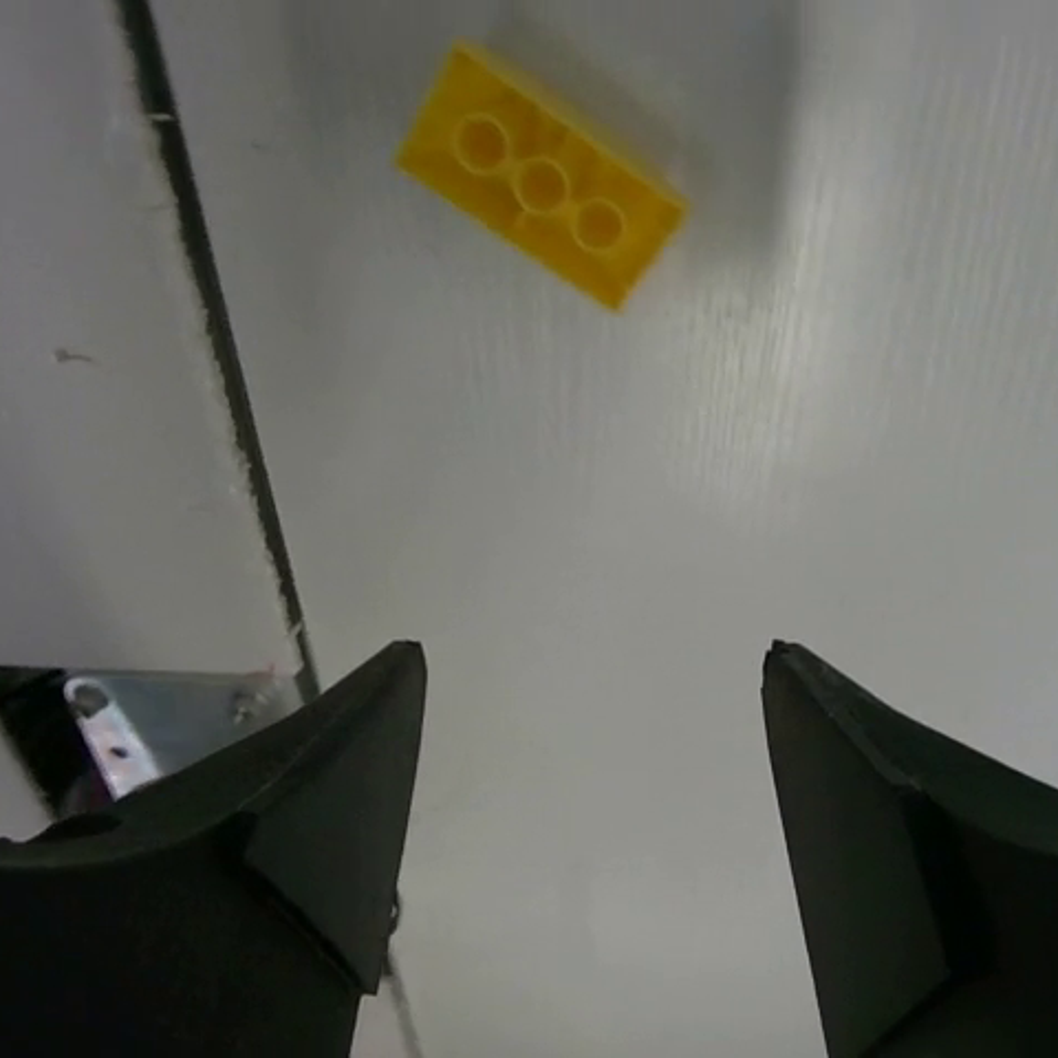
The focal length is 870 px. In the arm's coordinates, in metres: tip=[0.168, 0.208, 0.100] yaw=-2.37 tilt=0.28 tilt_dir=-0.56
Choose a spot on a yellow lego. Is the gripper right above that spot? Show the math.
Yellow lego: at (497, 148)
Where the gripper would land: (623, 387)
Offset right in the image ≈ -0.029 m
Offset up in the image ≈ 0.067 m
Image right, in the arm's axes = (cos(yaw), sin(yaw)) = (cos(-2.37), sin(-2.37)) = (-0.717, -0.697)
Image up, in the arm's axes = (-sin(yaw), cos(yaw)) = (0.697, -0.717)
Move = offset right × image right + offset up × image up = -0.029 × (-0.717, -0.697) + 0.067 × (0.697, -0.717) = (0.067, -0.028) m
Target = tip + move = (0.168, 0.208) + (0.067, -0.028) = (0.235, 0.180) m
Distance to move = √(0.067² + (-0.028)²) = 0.073 m
Lined up (within 0.02 m)? 0.073 ≥ 0.02, so no
